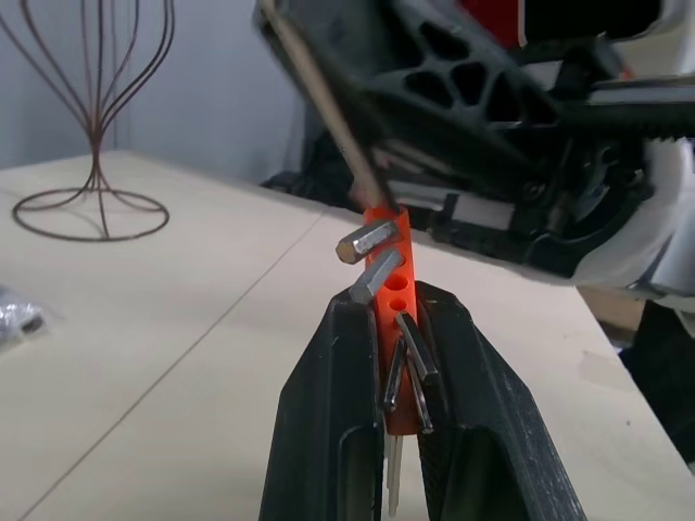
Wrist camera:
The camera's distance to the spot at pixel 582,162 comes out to 4 inches.
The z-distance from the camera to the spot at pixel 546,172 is 4 inches.
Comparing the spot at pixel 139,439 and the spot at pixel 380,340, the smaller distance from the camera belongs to the spot at pixel 380,340.
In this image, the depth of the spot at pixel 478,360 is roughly 3 inches.
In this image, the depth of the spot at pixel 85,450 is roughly 9 inches.
